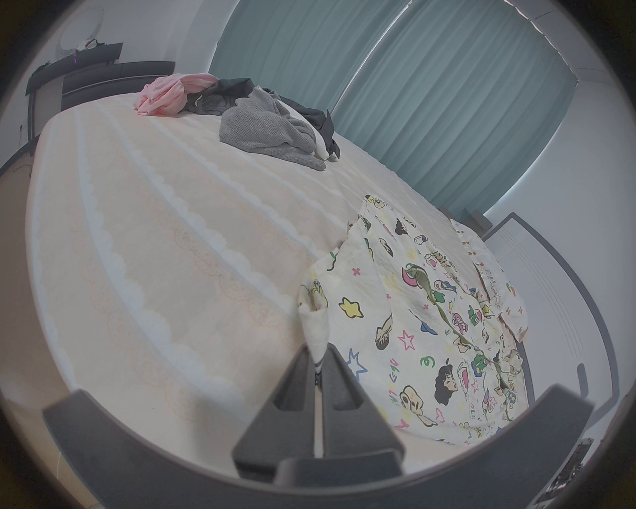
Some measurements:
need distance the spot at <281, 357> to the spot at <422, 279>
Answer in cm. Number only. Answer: 19.7
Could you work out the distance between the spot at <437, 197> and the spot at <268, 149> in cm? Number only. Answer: 159.1
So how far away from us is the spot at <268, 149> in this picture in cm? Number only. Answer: 28.9
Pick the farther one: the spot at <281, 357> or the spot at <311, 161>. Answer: spot at <311, 161>
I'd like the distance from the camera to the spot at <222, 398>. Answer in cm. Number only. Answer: 7.2
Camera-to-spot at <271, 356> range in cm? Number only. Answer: 10.2
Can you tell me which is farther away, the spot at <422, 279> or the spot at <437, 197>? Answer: spot at <437, 197>
